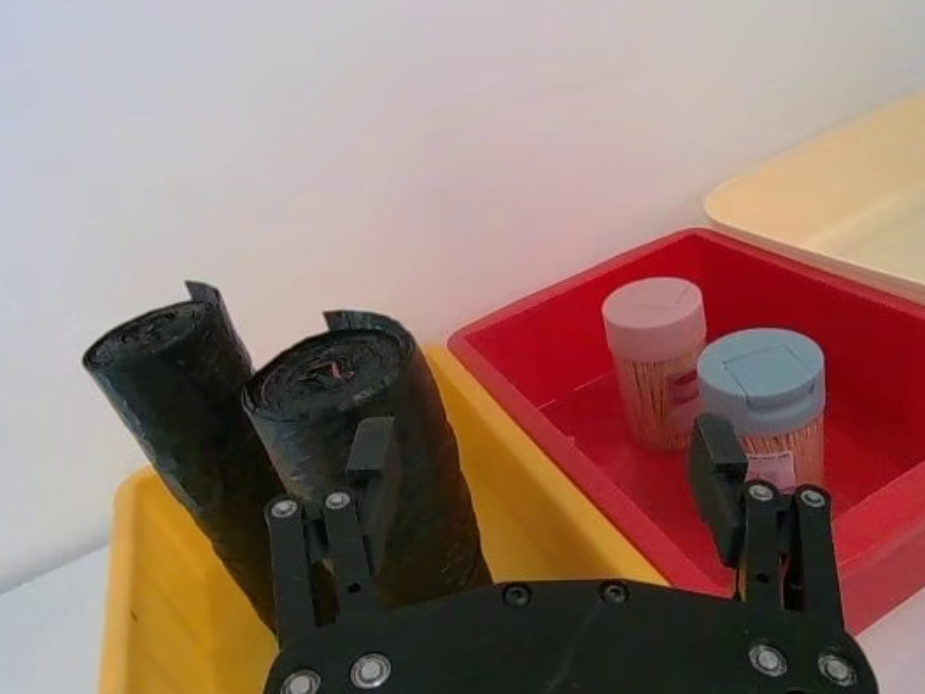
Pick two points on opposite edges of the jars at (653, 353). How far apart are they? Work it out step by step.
Actual size ≈ 9.0 cm
Endpoints: (653, 277), (653, 449)
Size in pixels = 449 − 277 = 172 px
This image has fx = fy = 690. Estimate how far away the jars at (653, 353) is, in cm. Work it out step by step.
Distance = focal length × actual size ÷ size in pixels = 690 × 9.0 ÷ 172 = 36.1 cm
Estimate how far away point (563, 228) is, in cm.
48.5
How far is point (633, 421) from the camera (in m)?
0.37
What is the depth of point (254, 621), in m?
0.34
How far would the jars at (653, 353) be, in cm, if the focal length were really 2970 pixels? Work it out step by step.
Distance = focal length × actual size ÷ size in pixels = 2970 × 9.0 ÷ 172 = 155.4 cm
